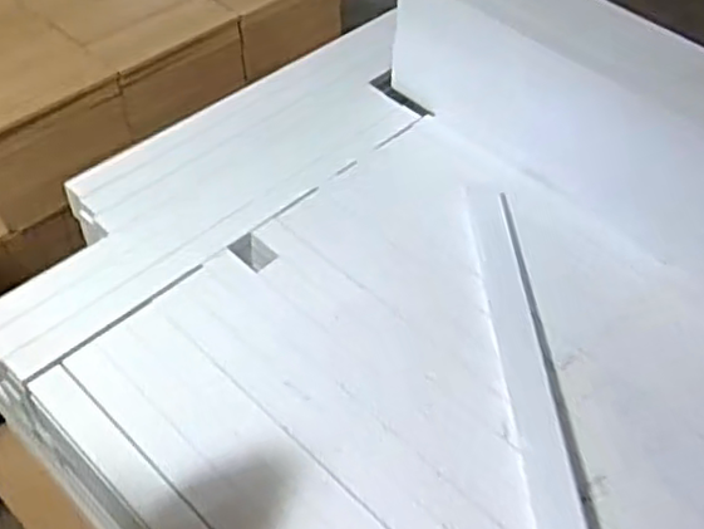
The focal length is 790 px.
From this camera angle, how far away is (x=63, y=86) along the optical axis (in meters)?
1.527

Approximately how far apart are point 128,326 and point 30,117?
0.552m

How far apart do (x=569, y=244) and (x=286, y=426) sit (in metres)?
0.518

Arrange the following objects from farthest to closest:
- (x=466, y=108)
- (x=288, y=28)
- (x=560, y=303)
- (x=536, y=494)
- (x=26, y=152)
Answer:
1. (x=288, y=28)
2. (x=26, y=152)
3. (x=466, y=108)
4. (x=560, y=303)
5. (x=536, y=494)

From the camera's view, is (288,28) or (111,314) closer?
(111,314)

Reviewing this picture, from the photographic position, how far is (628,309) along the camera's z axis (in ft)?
3.740

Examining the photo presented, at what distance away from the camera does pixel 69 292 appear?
116.7 centimetres

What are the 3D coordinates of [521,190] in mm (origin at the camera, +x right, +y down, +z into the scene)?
(275, -120, 1265)

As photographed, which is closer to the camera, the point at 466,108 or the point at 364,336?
the point at 364,336

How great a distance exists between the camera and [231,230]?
1247mm

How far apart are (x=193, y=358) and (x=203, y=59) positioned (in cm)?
84.9

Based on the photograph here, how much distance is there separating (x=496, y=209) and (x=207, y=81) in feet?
2.729

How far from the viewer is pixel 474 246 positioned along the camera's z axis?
1.201 metres

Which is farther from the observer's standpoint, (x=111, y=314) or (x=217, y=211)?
(x=217, y=211)

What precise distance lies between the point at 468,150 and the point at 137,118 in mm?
746

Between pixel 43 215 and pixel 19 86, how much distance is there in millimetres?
253

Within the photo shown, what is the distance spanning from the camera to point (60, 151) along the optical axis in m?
1.618

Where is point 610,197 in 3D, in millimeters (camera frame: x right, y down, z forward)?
(401, -103, 1195)

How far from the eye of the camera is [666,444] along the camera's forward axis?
996mm

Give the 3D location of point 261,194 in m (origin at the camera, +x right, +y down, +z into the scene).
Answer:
(-0.145, -0.115, 1.300)

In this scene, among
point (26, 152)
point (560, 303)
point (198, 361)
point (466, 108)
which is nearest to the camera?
point (198, 361)

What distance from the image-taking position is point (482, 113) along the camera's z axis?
135.2cm

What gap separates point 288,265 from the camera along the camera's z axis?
121.0 cm
